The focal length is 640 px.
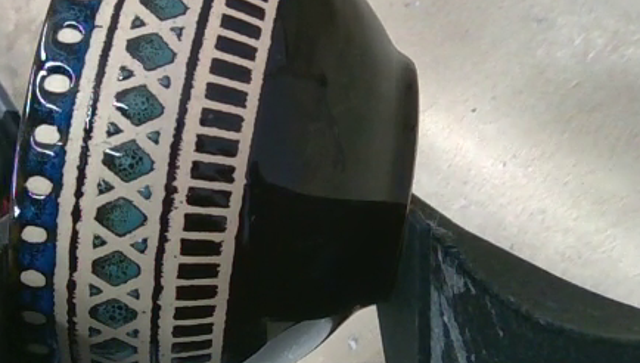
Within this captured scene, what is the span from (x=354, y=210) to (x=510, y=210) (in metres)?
0.161

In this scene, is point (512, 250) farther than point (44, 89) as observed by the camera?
Yes

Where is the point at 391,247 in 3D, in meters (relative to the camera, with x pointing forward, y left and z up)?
(0.117, -0.012, -0.011)

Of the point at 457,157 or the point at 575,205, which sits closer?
the point at 575,205

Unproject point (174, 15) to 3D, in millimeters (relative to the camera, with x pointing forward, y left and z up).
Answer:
(90, 21, 24)

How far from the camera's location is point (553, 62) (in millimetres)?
244

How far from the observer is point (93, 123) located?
0.085m

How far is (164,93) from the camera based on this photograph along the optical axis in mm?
88

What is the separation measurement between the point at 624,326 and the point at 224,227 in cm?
5.0

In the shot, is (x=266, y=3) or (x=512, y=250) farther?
(x=512, y=250)

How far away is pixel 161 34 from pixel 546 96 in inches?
7.44

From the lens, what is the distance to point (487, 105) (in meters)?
0.260

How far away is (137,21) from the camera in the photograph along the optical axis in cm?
8.8

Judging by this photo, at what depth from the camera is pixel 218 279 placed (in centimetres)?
9.5

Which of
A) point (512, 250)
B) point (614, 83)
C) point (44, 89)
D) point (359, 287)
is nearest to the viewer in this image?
point (44, 89)

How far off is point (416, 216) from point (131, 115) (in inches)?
2.25

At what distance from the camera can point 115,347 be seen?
0.096 meters

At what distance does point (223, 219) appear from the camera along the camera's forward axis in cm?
9.2

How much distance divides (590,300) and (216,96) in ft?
0.180

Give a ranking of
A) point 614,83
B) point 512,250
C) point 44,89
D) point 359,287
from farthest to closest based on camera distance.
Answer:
1. point 512,250
2. point 614,83
3. point 359,287
4. point 44,89

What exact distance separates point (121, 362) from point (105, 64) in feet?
0.150

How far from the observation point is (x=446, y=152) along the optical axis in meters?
0.271

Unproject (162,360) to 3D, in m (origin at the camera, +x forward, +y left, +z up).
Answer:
(0.099, 0.024, -0.028)
